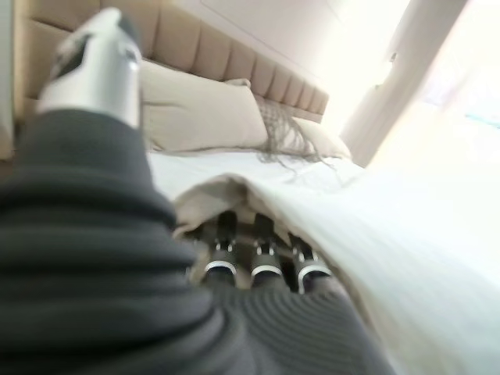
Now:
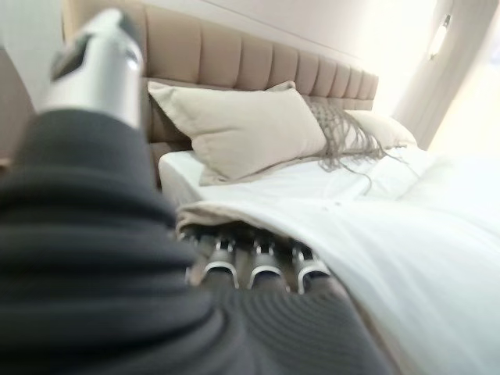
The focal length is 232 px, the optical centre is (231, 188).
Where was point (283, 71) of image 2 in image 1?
[240, 68]
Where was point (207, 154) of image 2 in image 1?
[147, 124]
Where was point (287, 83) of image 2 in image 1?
[242, 80]
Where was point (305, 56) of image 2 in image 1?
[262, 60]
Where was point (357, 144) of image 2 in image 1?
[295, 145]
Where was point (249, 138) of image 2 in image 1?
[191, 117]
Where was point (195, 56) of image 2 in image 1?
[151, 32]
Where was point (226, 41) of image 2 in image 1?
[185, 25]
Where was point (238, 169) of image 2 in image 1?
[176, 144]
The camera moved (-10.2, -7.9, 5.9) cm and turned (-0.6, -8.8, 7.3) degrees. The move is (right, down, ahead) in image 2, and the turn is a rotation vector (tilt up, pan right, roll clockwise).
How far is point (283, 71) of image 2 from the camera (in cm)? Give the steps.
In image 1: (240, 68)
Lens distortion: small
Without the rotation = (240, 68) rotated by (0.6, 8.8, -7.3) degrees = (260, 61)
Parallax in x = 260 - 283 = -23 px
Pixels from centre = 260 - 231 = 29 px
Depth = (focal length * move right - pixels from centre * move ahead) / parallax = (232 * (-10.2) - 29 * 5.9) / (-23) = (-2366.4 - 171.1) / (-23) = -2537.5 / (-23) = 110.3 cm
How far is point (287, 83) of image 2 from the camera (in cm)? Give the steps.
In image 1: (242, 80)
Lens distortion: small
Without the rotation = (242, 80) rotated by (0.6, 8.8, -7.3) degrees = (264, 73)
Parallax in x = 264 - 287 = -23 px
Pixels from centre = 264 - 231 = 33 px
Depth = (focal length * move right - pixels from centre * move ahead) / parallax = (232 * (-10.2) - 33 * 5.9) / (-23) = (-2366.4 - 194.7) / (-23) = -2561.1 / (-23) = 111.4 cm
